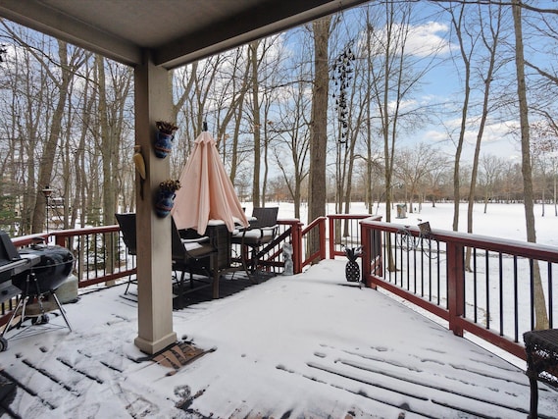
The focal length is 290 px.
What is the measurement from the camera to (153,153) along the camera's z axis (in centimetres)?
247

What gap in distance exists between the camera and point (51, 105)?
917 centimetres

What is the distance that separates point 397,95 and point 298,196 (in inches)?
251

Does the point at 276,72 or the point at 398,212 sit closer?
the point at 276,72

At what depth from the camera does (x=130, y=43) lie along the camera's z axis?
240cm

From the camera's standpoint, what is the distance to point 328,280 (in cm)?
470

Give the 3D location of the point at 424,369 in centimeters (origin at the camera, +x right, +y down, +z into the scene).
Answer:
(111, 122, 217)

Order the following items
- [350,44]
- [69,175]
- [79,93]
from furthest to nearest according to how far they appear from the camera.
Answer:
[69,175]
[79,93]
[350,44]

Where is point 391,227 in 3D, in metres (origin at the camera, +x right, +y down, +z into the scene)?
(1.52, 0.24, 3.85)

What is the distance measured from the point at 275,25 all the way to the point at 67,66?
28.5 feet

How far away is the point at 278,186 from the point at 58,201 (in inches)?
696

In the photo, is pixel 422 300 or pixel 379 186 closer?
pixel 422 300

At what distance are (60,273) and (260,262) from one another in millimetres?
3223

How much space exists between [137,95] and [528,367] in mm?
3308

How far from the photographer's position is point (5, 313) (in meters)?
3.34

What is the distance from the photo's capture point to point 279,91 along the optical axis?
45.5 ft

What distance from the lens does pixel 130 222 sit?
3.97 metres

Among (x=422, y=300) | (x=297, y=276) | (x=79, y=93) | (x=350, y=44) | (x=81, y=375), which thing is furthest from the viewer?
(x=79, y=93)

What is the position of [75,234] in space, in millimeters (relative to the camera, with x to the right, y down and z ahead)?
(-2899, 350, 4222)

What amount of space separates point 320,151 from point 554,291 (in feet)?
31.4

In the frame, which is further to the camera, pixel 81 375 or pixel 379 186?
pixel 379 186

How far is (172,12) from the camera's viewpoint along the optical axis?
1.98 metres

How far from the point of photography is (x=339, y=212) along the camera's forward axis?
49.3ft
